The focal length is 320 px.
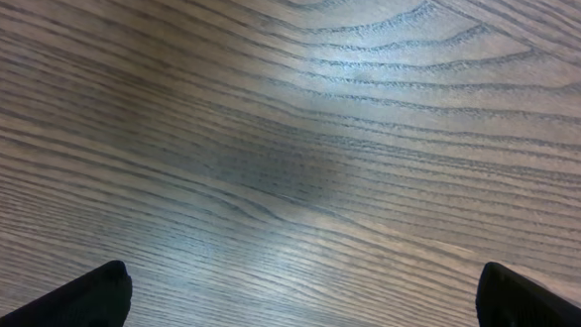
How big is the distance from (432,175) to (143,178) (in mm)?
163

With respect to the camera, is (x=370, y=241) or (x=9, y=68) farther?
(x=370, y=241)

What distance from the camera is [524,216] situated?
199 mm

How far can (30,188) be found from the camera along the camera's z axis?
6.80 inches

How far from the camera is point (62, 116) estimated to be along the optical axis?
16.2 centimetres

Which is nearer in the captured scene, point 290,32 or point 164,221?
point 290,32

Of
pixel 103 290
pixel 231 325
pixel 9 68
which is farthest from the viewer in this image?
pixel 231 325

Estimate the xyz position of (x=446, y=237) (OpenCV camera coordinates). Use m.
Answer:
(0.098, 0.046, 0.200)

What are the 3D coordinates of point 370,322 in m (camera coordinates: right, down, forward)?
(0.055, 0.109, 0.219)

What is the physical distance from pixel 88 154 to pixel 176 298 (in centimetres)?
10.2

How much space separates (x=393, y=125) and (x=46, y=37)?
0.576 feet

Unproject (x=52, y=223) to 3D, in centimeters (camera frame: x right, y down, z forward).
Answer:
(-13.4, 3.4, 18.0)

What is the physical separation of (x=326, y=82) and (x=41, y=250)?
188 millimetres

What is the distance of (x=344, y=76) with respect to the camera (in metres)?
0.165

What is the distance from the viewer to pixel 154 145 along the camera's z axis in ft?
0.556

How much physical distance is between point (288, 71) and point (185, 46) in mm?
51

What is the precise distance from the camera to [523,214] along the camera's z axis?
198 mm

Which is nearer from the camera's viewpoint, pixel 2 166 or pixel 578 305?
pixel 2 166

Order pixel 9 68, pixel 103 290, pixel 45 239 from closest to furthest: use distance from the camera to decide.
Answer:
1. pixel 103 290
2. pixel 9 68
3. pixel 45 239

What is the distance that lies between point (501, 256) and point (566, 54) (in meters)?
0.125

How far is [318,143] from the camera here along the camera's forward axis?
17.5 cm

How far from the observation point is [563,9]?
0.161m

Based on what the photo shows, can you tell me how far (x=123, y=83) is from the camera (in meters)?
0.159
